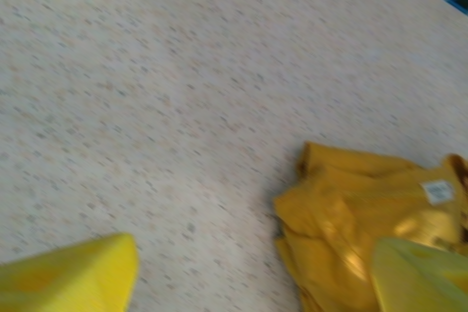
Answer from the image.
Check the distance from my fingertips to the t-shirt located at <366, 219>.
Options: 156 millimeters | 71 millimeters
156 millimeters
